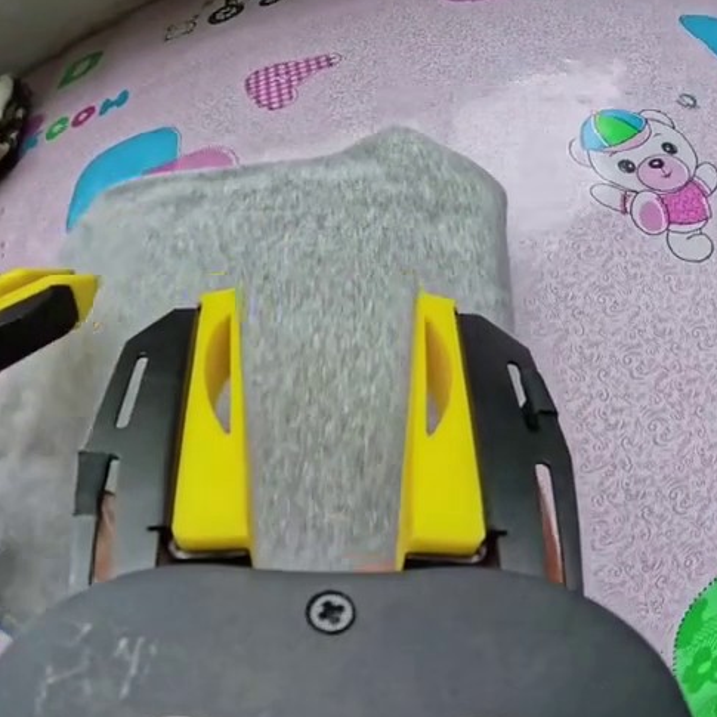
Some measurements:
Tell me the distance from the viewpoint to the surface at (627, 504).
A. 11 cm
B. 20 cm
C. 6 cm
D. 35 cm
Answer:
B.
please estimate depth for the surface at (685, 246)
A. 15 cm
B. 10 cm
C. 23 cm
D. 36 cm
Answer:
C.
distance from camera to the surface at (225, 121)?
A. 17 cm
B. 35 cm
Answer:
B.
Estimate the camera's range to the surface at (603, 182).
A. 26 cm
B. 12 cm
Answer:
A.
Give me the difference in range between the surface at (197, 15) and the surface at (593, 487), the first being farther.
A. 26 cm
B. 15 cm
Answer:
A.
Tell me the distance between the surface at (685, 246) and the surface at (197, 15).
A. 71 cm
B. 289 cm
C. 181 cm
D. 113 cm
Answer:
A.
